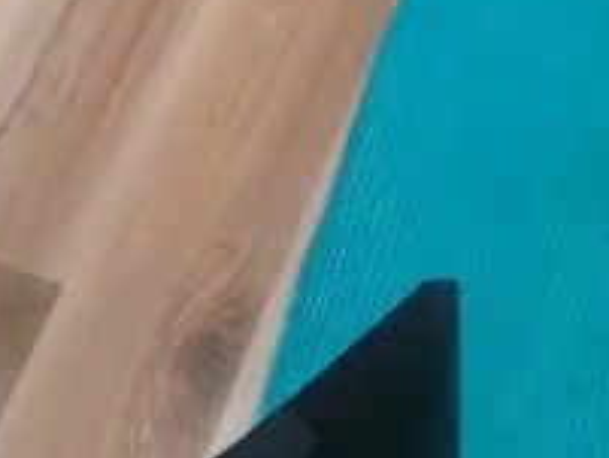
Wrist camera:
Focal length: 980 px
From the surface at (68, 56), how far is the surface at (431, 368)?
17.4cm
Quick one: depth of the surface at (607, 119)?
19.1cm
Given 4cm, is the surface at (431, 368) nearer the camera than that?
no
